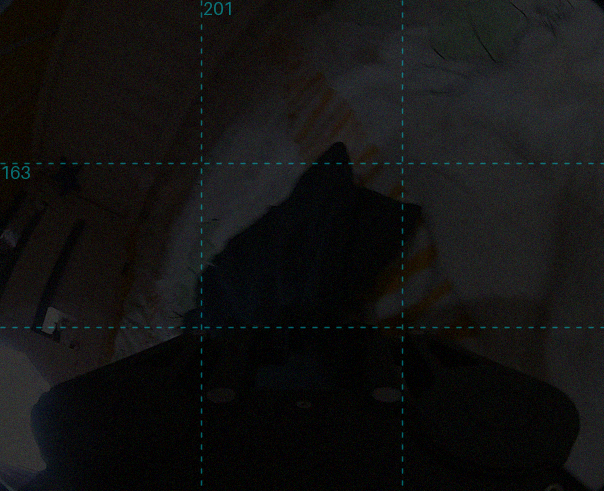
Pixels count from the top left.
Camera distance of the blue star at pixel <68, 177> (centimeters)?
It's 112.1 cm away.
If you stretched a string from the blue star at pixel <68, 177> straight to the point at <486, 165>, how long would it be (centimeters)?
Roughly 177.3 cm.
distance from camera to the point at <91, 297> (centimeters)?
Roughly 108.1 cm.
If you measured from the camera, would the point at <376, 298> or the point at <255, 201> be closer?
The point at <376, 298> is nearer the lens.
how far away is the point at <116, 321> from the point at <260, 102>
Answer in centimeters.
Close to 113.3 cm.
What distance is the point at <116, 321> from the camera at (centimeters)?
Close to 106.6 cm.
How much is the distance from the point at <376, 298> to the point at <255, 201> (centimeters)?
The distance is about 30.3 cm.
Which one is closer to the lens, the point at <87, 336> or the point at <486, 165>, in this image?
The point at <486, 165> is nearer.
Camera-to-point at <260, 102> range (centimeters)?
Depth: 64.5 cm.
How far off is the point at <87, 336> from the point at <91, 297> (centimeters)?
Best guess: 20.8 cm.
